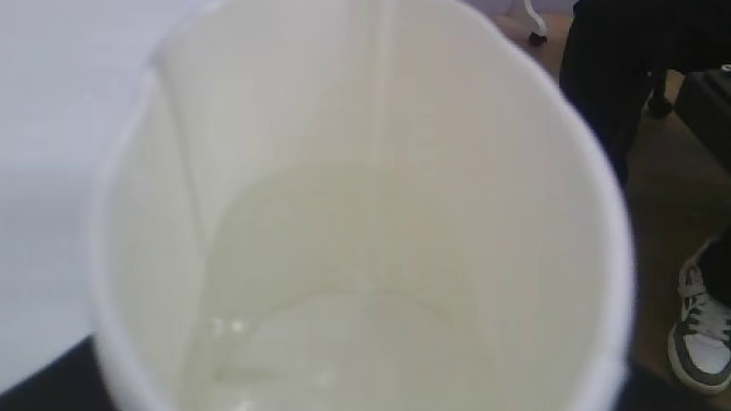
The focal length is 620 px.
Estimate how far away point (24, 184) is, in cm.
27.2
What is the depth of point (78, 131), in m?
0.306
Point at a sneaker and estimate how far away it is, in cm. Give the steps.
Position in the image: (701, 334)
Edge pixels: (699, 251), (699, 391)
Apparent size = 391 - 251 = 140 px
Physical size ≈ 23.9 cm
Distance from the camera = focal length × physical size / apparent size = 620 × 23.9 / 140 = 105.8 cm
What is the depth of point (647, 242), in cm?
129.4
